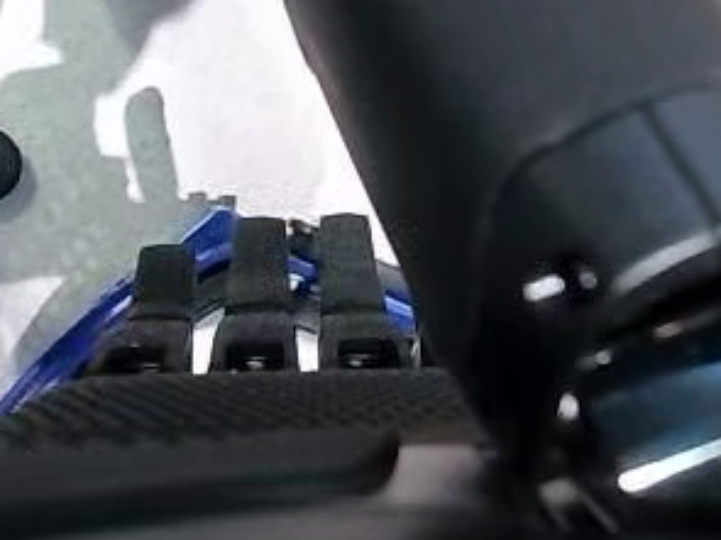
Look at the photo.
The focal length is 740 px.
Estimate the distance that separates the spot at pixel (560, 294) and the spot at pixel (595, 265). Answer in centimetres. 0.3 cm
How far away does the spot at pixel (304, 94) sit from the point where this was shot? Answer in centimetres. 61.1 cm
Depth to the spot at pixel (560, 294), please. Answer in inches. 2.1 in
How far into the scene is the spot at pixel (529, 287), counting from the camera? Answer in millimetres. 55 mm
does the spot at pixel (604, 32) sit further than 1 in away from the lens yes
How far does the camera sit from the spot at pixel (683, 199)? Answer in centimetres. 5.2 cm
